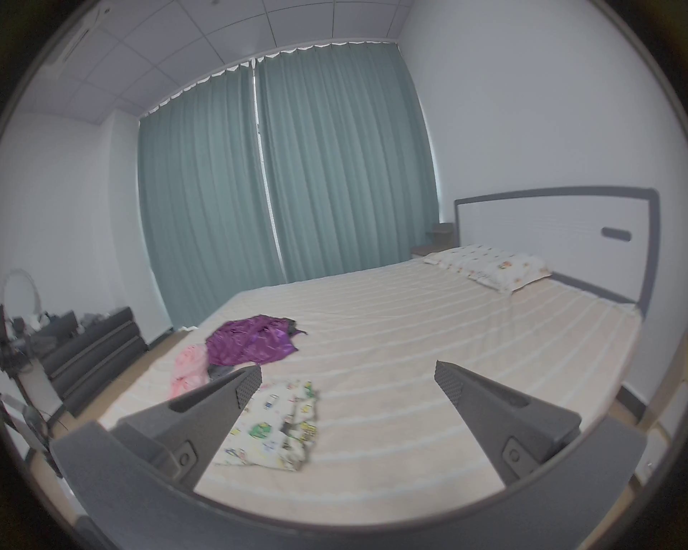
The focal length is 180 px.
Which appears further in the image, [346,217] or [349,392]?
[346,217]

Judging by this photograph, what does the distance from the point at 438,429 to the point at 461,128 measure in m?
1.800

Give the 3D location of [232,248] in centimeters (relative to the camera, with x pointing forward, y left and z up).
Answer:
(163.7, 108.4, 26.5)

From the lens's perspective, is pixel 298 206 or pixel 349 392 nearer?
pixel 349 392

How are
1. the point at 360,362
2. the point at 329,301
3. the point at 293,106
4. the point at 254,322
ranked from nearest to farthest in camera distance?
the point at 360,362 < the point at 254,322 < the point at 329,301 < the point at 293,106

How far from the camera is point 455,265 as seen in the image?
101.5 centimetres

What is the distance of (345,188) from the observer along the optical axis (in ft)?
5.266

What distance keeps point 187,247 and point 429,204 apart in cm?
255.1

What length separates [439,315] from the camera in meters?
0.631

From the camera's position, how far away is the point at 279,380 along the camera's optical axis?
461mm

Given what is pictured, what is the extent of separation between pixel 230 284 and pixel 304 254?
32.93 inches

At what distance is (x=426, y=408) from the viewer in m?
0.303

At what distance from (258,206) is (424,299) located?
1.581m

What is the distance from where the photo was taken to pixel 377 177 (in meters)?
1.595

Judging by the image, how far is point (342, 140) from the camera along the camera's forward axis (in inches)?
58.21

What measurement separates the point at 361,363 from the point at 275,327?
1.129ft

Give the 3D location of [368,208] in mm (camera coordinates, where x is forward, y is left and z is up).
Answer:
(1665, -230, 630)

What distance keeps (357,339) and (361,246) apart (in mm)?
1259

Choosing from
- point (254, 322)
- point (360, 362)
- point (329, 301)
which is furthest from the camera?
point (329, 301)

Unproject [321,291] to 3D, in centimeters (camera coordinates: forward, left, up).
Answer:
(114.9, 13.4, -9.8)

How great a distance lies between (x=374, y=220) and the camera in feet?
5.568

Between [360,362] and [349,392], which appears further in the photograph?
[360,362]

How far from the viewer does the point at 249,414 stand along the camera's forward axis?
1.068ft
